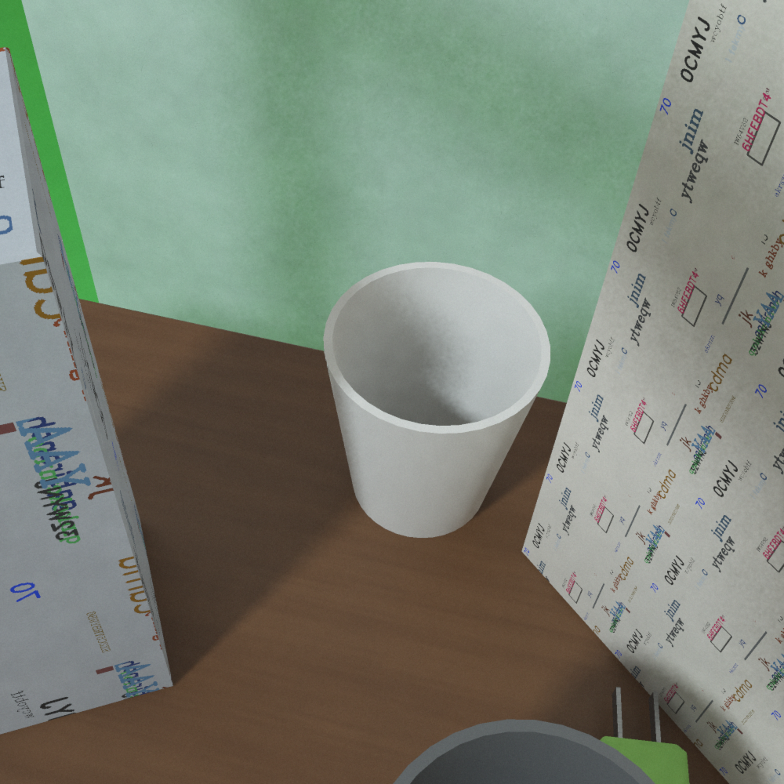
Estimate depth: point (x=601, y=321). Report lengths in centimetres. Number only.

28.0

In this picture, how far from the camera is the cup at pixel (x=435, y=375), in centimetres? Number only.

39.7

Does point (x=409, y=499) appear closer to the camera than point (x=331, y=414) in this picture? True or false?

True

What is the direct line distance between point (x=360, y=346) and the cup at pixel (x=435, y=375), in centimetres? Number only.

4.1

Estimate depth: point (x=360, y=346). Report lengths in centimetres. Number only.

37.0

